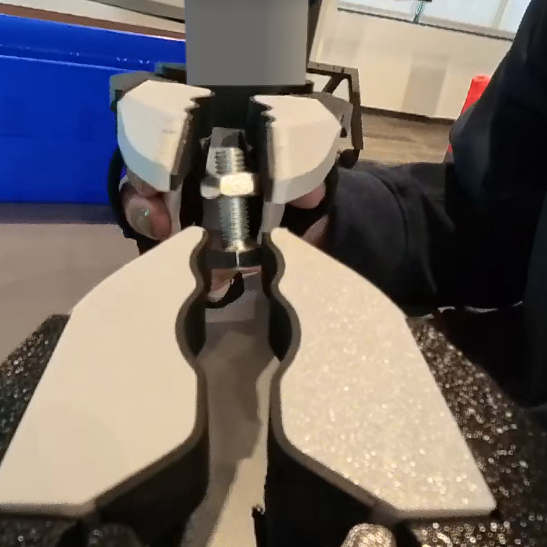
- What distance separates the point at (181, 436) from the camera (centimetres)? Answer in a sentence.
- From the viewpoint of this photo, the point at (181, 436) is 7.1 centimetres away.
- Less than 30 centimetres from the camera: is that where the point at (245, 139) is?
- yes
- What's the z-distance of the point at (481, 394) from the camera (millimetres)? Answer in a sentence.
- The point at (481, 394) has a depth from the camera of 82 millimetres.
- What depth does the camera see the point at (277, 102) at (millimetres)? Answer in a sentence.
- From the viewpoint of this photo, the point at (277, 102) is 178 millimetres away.
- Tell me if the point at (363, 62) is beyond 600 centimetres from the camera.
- no
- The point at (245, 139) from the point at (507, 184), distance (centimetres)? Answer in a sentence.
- Taking depth into account, the point at (245, 139) and the point at (507, 184) are 24.6 centimetres apart.
